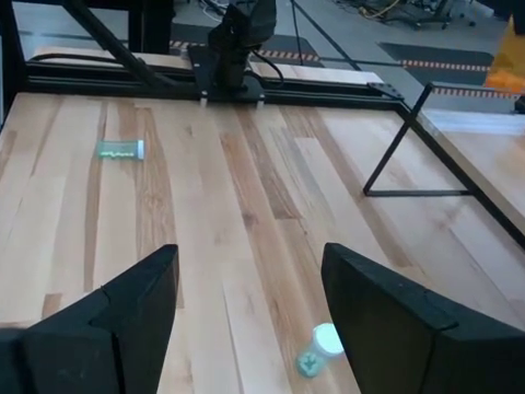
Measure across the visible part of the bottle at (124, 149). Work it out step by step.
Actual size ~ 6.7 cm
Opposite edges: (97, 149), (143, 149)
Size in the image = 143 - 97 = 46 px
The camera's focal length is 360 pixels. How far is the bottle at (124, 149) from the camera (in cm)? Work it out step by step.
Depth = focal length * actual size / size in the image = 360 * 6.7 / 46 = 52.4 cm
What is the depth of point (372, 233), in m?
0.475
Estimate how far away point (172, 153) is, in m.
0.527
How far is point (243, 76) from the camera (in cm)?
63.9
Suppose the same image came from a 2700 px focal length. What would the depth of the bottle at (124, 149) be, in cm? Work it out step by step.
Depth = focal length * actual size / size in the image = 2700 * 6.7 / 46 = 393.3 cm
